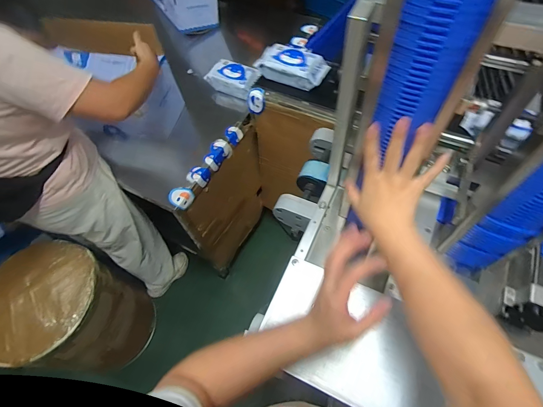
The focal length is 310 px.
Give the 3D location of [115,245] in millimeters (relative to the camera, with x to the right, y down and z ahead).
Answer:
(-541, 144, 1084)

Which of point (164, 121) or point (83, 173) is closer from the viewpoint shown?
point (83, 173)

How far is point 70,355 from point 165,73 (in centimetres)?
97.9

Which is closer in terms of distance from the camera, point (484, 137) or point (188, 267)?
point (484, 137)

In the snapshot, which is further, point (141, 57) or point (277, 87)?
point (277, 87)

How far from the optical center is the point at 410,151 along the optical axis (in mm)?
411

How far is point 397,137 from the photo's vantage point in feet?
1.33

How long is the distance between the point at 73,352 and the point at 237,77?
3.582ft

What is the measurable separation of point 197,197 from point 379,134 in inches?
27.48

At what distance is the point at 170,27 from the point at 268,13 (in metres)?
0.47

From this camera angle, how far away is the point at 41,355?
0.89 m

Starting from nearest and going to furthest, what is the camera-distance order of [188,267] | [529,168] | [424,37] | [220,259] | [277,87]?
1. [424,37]
2. [529,168]
3. [277,87]
4. [220,259]
5. [188,267]

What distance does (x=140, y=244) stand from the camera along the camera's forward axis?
1.15 meters

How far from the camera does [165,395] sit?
353 millimetres

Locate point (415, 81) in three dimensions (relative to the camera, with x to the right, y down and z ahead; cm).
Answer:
(16.1, -13.7, 34.7)

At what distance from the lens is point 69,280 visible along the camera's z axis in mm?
984

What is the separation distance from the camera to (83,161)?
33.58 inches

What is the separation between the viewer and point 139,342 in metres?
1.29

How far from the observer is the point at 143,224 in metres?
1.12

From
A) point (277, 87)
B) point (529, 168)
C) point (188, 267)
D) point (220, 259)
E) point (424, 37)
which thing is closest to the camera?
point (424, 37)

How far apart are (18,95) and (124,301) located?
0.81 m

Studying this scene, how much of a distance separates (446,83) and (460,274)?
16.20 inches

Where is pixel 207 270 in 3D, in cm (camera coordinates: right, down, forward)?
(-31.1, 32.5, 151.1)
